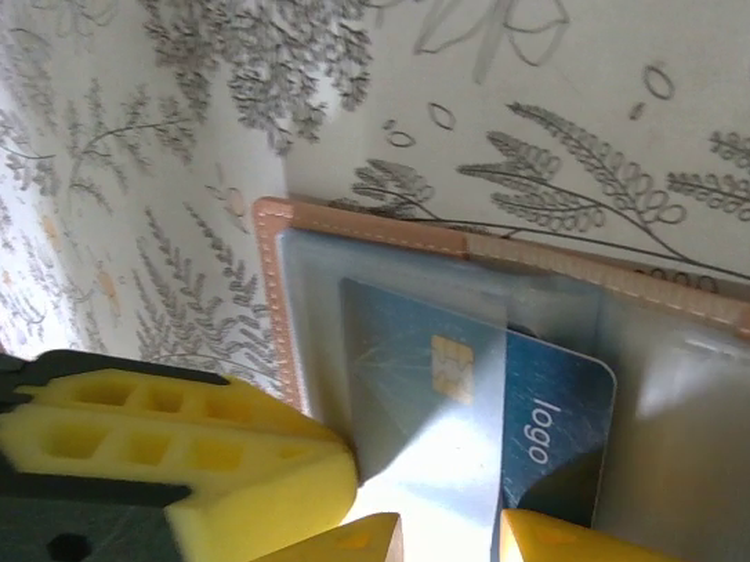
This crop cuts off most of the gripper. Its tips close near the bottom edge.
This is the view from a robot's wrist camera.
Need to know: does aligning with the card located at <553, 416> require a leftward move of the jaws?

No.

